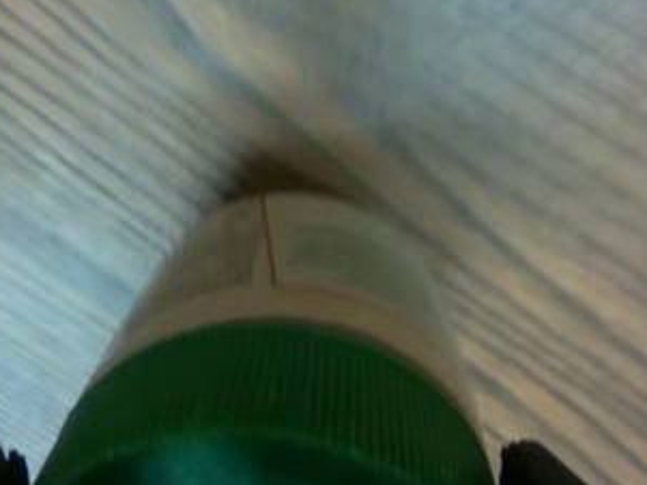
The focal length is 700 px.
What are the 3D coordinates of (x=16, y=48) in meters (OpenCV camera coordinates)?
(-0.071, -0.045, 0.155)

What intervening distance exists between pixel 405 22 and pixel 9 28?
89 mm

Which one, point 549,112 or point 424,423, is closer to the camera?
point 424,423

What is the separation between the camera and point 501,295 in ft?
0.589

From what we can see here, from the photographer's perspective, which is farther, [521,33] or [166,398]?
[521,33]

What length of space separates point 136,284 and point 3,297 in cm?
3.6

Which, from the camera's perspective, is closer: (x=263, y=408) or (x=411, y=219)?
(x=263, y=408)

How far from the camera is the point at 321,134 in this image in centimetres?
16.3

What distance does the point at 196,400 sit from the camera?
78 millimetres

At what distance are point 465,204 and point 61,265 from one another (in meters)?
0.103

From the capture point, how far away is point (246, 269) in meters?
0.109

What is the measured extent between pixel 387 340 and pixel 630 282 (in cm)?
10.4

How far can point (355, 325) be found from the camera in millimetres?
97

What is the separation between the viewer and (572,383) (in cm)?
18.9

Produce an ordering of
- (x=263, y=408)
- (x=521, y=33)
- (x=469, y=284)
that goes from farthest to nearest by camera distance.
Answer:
(x=469, y=284)
(x=521, y=33)
(x=263, y=408)

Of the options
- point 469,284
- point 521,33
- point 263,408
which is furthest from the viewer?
point 469,284

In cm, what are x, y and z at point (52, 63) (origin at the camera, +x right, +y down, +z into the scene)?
(-6.3, -4.1, 15.6)

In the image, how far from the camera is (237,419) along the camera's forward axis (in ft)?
0.246

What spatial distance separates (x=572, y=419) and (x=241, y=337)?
0.445ft

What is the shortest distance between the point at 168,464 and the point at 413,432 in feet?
0.093

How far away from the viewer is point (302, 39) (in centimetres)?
15.5

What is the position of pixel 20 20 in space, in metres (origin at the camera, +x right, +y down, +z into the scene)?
(-0.069, -0.050, 0.152)

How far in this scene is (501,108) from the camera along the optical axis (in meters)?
0.162
